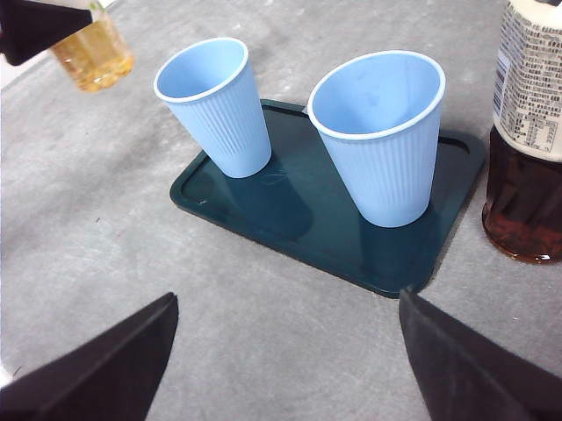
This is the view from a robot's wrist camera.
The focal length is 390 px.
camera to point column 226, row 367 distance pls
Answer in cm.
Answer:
28.2 cm
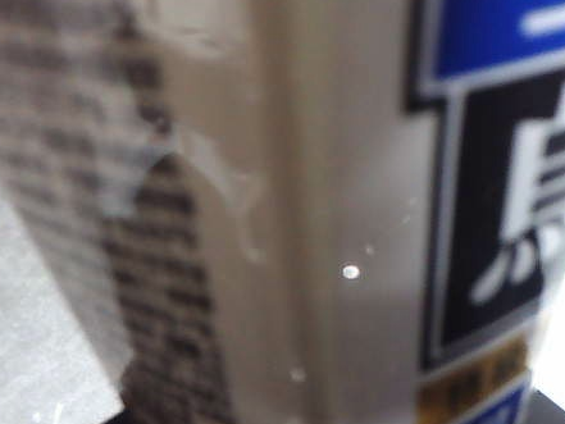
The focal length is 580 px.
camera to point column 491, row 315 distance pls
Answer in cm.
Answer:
6.6 cm
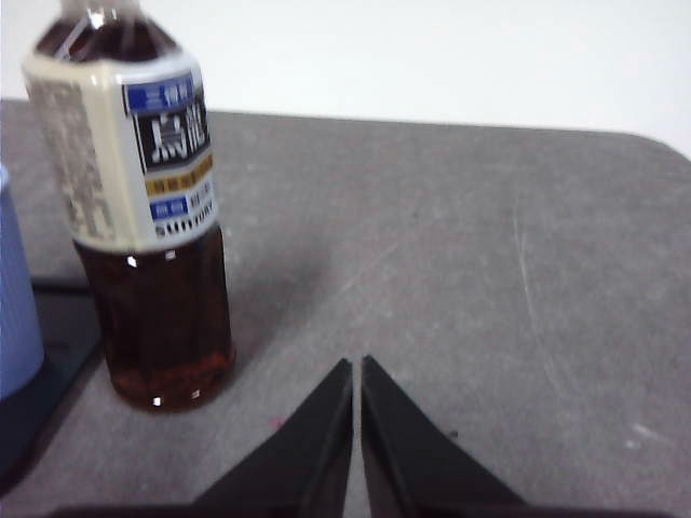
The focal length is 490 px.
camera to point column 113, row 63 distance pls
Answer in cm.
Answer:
16.4 cm
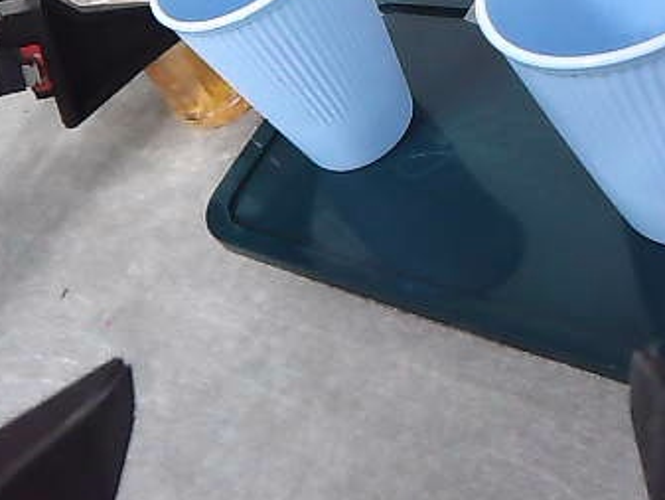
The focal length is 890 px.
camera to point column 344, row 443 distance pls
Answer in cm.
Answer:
32.9 cm
